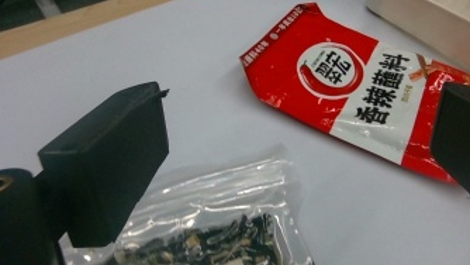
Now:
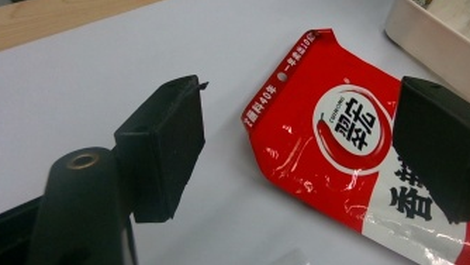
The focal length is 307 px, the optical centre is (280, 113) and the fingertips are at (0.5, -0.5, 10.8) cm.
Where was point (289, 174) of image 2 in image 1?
[276, 97]
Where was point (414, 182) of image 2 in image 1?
[377, 103]
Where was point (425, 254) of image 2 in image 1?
[379, 147]
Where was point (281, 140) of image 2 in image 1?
[270, 76]
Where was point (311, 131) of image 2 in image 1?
[295, 71]
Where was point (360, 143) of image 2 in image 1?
[336, 80]
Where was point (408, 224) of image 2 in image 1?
[366, 126]
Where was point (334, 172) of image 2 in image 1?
[311, 97]
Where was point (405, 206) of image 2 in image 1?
[367, 117]
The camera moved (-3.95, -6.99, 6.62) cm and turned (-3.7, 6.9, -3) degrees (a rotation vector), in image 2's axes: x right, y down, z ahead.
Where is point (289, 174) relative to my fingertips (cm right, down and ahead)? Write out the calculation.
In image 1: (276, 97)
Lens distortion: small
Without the rotation = (276, 97) rotated by (3.7, -6.9, 3) degrees = (240, 76)
Shift in y = 76 − 174 = -98 px
Pixels from centre = 76 − 113 = -37 px
Depth = (focal length × move down − pixels from centre × move ahead) / shift = (307 × (-6.99) − (-37) × 6.62) / (-98) = (-2145.93 − (-244.94)) / (-98) = -1900.99 / (-98) = 19.4 cm
Right of the camera = (x − centre x) × depth / focal length = (289 − 280) × 19.4 / 307 = 0.6 cm
Down from the camera = (y − centre y) × depth / focal length = (174 − 113) × 19.4 / 307 = 3.9 cm
From the fingertips = (right, down, depth) − fingertips = (0.6, 3.9, 19.4) − (0.5, -0.5, 10.8) = (0.1, 4.4, 8.6) cm
Would closing now pinch that exact spot? no
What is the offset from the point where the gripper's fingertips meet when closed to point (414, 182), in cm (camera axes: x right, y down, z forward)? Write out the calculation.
In image 1: (377, 103)
Lens distortion: small
Without the rotation = (377, 103) rotated by (3.7, -6.9, 3) degrees = (339, 88)
Shift in y = 88 − 182 = -94 px
Pixels from centre = 88 − 113 = -25 px
Depth = (focal length × move down − pixels from centre × move ahead) / shift = (307 × (-6.99) − (-25) × 6.62) / (-94) = (-2145.93 − (-165.5)) / (-94) = -1980.43 / (-94) = 21.1 cm
Right of the camera = (x − centre x) × depth / focal length = (414 − 280) × 21.1 / 307 = 9.2 cm
Down from the camera = (y − centre y) × depth / focal length = (182 − 113) × 21.1 / 307 = 4.7 cm
From the fingertips = (right, down, depth) − fingertips = (9.2, 4.7, 21.1) − (0.5, -0.5, 10.8) = (8.7, 5.2, 10.3) cm
Would closing now pinch that exact spot? no
